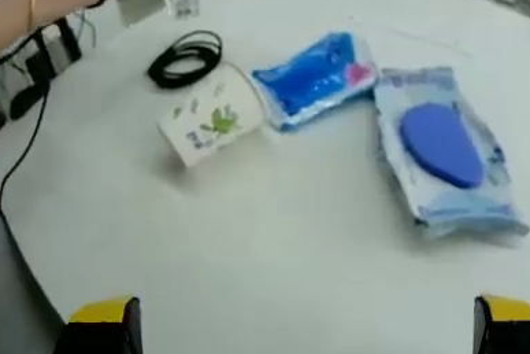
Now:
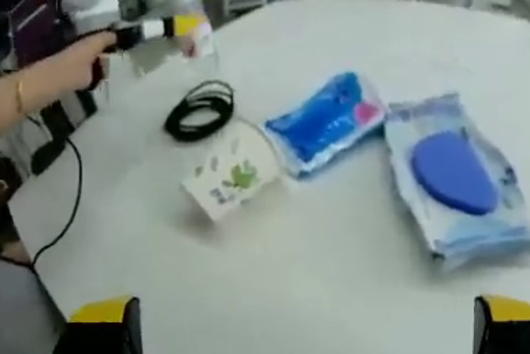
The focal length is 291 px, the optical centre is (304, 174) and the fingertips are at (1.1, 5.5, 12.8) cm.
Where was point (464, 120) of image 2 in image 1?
[457, 95]
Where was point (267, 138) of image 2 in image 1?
[253, 86]
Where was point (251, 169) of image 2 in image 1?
[232, 115]
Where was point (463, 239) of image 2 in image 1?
[447, 209]
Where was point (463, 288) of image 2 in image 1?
[444, 261]
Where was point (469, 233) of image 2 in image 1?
[453, 205]
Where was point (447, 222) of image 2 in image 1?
[432, 191]
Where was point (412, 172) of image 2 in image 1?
[400, 137]
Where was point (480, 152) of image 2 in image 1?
[469, 128]
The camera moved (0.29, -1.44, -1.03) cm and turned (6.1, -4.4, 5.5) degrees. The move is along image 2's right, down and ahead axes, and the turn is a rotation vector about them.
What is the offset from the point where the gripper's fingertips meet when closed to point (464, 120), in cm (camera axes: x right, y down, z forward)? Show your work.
Match in image 1: (457, 95)
Lens distortion: too large to triangulate
Depth by eye ≈ 29.3 cm
Right of the camera ≈ 18.3 cm
Down from the camera ≈ -6.2 cm
Offset = (right, down, depth) − fingertips = (18.3, -6.2, 29.3) − (1.1, 5.5, 12.8) = (17.2, -11.7, 16.5) cm
Is that point where the fingertips would close? no
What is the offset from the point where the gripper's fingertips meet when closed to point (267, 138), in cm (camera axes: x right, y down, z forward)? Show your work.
Match in image 1: (253, 86)
Lens distortion: too large to triangulate
Depth by eye ≈ 24.3 cm
Right of the camera = (x − centre x) × depth ÷ focal length = (267 − 304) × 24.3 ÷ 291 = -3.1 cm
Down from the camera = (y − centre y) × depth ÷ focal length = (138 − 174) × 24.3 ÷ 291 = -3.0 cm
Offset = (right, down, depth) − fingertips = (-3.1, -3.0, 24.3) − (1.1, 5.5, 12.8) = (-4.2, -8.5, 11.5) cm
Is that point where the fingertips would close? no
